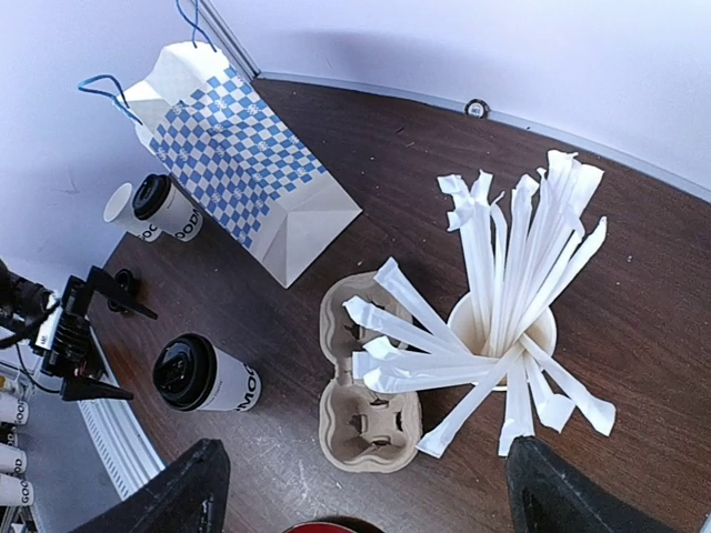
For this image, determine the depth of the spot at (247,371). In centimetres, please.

44 centimetres

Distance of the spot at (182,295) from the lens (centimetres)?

59 centimetres

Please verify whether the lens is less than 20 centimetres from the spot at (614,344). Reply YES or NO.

NO

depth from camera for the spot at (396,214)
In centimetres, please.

50 centimetres

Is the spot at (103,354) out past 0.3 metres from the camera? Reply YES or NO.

YES

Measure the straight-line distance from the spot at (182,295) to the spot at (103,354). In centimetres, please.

24 centimetres

